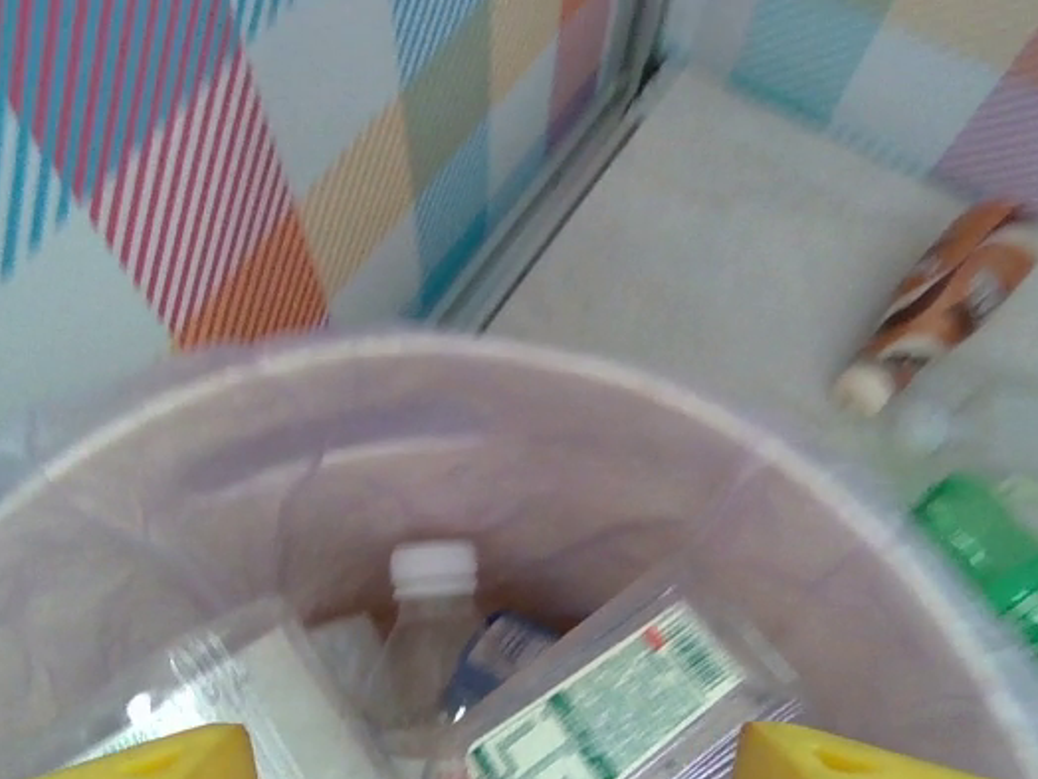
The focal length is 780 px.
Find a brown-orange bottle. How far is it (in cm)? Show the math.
Location: (935, 302)
Endpoints: (839, 401), (1031, 209)
Apparent span = sqrt((1031 - 839)**2 + (401 - 209)**2) = 272 px
Actual span ~ 17.4 cm
Depth = focal length * actual span / apparent span = 780 * 17.4 / 272 = 49.9 cm
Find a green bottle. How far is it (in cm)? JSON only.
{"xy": [1025, 587], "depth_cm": 41.0}
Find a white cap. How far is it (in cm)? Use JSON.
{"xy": [424, 587], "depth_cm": 28.5}
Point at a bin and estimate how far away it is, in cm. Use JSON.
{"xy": [460, 357], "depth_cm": 19.5}
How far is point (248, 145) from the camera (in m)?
0.311
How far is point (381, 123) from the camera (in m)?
0.393
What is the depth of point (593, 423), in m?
0.215
